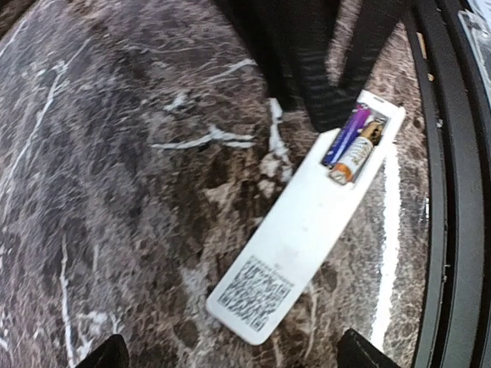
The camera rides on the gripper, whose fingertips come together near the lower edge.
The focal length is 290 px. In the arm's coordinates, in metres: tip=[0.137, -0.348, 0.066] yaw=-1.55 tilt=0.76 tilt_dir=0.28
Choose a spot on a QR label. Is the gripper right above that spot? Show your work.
QR label: at (257, 290)
Spot straight below the gripper: (252, 334)
Offset right in the picture ≈ 0.003 m
Offset up in the picture ≈ 0.021 m
Picture right, in the arm's axes = (cos(yaw), sin(yaw)) = (cos(-1.55), sin(-1.55)) = (0.021, -1.000)
Picture up, in the arm's axes = (-sin(yaw), cos(yaw)) = (1.000, 0.021)
Move = offset right × picture right + offset up × picture up = 0.003 × (0.021, -1.000) + 0.021 × (1.000, 0.021) = (0.021, -0.003) m
Goal = tip + move = (0.137, -0.348) + (0.021, -0.003) = (0.158, -0.351) m
Distance to move = √(0.021² + (-0.003)²) = 0.021 m
Lined up (within 0.02 m)? 0.021 ≥ 0.02, so no
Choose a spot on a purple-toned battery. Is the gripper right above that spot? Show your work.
Purple-toned battery: at (363, 115)
Spot straight below the gripper: (252, 334)
Offset right in the picture ≈ 0.067 m
Offset up in the picture ≈ 0.109 m
Picture right, in the arm's axes = (cos(yaw), sin(yaw)) = (cos(-1.55), sin(-1.55)) = (0.021, -1.000)
Picture up, in the arm's axes = (-sin(yaw), cos(yaw)) = (1.000, 0.021)
Move = offset right × picture right + offset up × picture up = 0.067 × (0.021, -1.000) + 0.109 × (1.000, 0.021) = (0.110, -0.065) m
Goal = tip + move = (0.137, -0.348) + (0.110, -0.065) = (0.247, -0.413) m
Distance to move = √(0.110² + (-0.065)²) = 0.128 m
Lined up (within 0.02 m)? 0.128 ≥ 0.02, so no
